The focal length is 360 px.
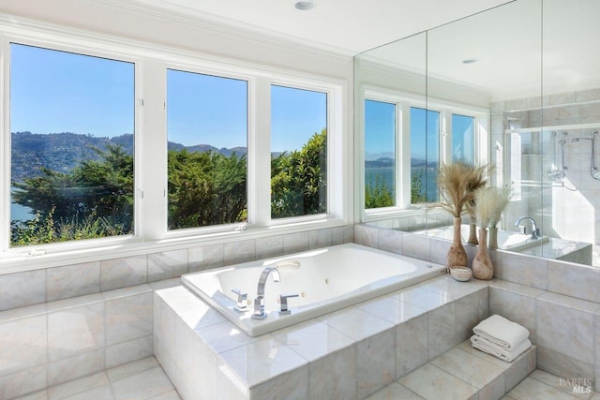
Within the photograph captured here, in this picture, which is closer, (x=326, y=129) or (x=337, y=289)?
(x=337, y=289)

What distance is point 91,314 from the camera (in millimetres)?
2297

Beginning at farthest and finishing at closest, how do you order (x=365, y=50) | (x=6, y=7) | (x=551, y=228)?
(x=365, y=50) → (x=551, y=228) → (x=6, y=7)

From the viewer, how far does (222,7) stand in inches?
102

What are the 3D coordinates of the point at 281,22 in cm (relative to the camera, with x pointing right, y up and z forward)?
(-15, 142, 289)

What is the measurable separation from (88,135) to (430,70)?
2.82 meters

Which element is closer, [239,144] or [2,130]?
[2,130]

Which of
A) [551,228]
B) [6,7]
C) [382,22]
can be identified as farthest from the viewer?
[382,22]

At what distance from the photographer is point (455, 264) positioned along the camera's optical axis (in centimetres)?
279

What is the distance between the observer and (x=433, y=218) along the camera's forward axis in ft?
10.6

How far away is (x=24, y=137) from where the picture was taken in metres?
2.32

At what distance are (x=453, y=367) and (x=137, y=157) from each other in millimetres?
2548

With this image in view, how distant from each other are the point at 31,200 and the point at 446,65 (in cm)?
331

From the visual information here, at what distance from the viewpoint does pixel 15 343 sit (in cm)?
207

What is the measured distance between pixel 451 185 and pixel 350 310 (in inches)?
55.7

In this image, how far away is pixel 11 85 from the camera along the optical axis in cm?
227

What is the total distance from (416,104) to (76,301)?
3136mm

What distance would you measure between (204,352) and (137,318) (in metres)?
0.92

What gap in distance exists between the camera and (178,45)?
2719mm

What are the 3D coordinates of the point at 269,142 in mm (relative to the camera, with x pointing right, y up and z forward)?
(-284, 532, 3367)

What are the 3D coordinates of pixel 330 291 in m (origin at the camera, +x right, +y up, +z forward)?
(0.27, -0.82, 3.22)

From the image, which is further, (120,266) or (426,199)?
(426,199)

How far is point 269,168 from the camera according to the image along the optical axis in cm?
338
